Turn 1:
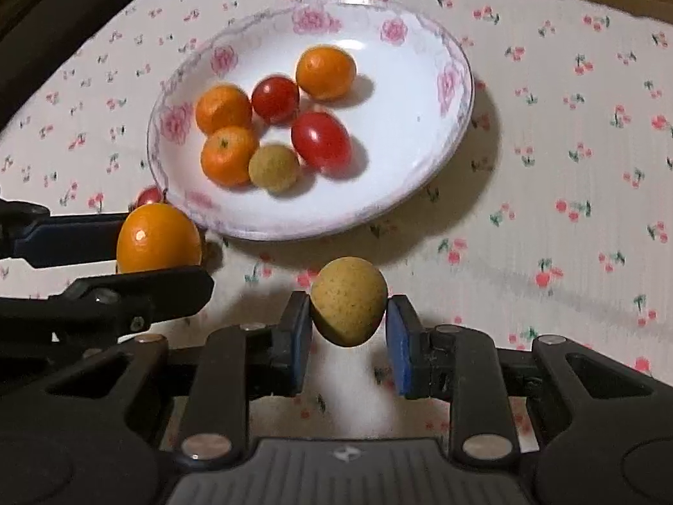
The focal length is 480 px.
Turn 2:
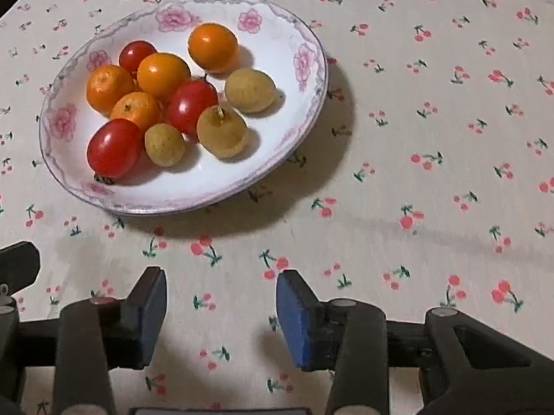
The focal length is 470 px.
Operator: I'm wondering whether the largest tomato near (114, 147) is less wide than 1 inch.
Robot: No.
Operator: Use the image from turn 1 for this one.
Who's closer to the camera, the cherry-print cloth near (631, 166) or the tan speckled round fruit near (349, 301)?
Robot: tan speckled round fruit
